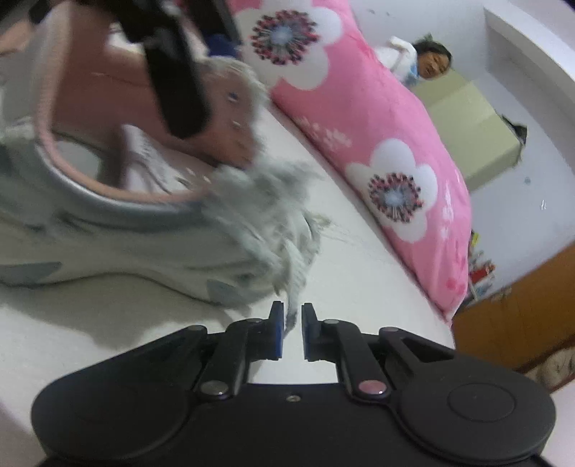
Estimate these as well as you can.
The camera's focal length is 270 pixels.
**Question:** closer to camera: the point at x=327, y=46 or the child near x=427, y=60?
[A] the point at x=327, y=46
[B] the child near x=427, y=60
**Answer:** [A]

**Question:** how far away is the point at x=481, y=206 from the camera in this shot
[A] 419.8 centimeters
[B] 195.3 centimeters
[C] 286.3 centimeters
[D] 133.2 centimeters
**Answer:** [B]

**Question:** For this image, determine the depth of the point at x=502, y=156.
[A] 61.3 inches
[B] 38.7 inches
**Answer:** [A]

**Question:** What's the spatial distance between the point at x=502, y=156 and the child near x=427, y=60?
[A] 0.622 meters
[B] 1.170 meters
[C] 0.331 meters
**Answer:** [B]

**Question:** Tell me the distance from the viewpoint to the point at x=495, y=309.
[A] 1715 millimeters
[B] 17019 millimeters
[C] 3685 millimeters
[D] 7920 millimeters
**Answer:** [A]

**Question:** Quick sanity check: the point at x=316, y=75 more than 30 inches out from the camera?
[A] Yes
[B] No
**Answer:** [B]

